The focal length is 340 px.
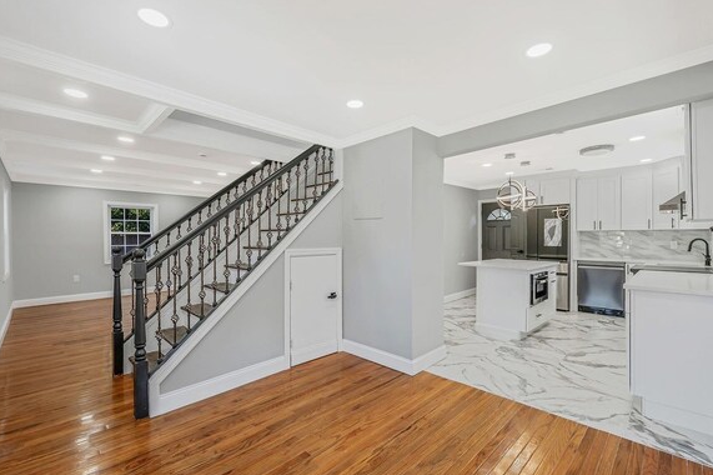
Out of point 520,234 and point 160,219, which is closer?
point 520,234

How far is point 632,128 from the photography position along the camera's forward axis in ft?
12.6

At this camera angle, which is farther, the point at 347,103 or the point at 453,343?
the point at 453,343

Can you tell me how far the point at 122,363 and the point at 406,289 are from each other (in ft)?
10.0

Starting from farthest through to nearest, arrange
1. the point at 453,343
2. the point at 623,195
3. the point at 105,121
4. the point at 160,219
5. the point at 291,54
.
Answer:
1. the point at 160,219
2. the point at 623,195
3. the point at 453,343
4. the point at 105,121
5. the point at 291,54

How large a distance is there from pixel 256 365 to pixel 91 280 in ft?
21.0

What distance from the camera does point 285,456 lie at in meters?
2.18

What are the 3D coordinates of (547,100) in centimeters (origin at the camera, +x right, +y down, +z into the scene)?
(165, -117, 293)

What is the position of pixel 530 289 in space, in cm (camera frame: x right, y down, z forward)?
(233, 70, 450)

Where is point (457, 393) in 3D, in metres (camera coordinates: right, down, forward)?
(0.94, 1.44, 3.08)

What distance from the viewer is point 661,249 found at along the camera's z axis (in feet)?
18.9

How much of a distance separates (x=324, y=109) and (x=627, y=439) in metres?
3.57

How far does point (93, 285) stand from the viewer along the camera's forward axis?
7495 millimetres

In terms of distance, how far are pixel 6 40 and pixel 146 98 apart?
79cm

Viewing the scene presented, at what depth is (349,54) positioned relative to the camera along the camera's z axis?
7.53 feet

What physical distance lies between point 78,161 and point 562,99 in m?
6.65

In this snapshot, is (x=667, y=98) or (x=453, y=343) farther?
(x=453, y=343)

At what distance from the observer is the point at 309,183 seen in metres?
4.91

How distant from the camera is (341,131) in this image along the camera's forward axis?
3898mm

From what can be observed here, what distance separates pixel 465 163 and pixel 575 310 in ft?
11.2

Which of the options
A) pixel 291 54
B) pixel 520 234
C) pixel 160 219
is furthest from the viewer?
pixel 160 219

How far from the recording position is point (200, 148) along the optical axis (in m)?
4.40

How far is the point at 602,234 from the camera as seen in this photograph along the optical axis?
6.33 metres
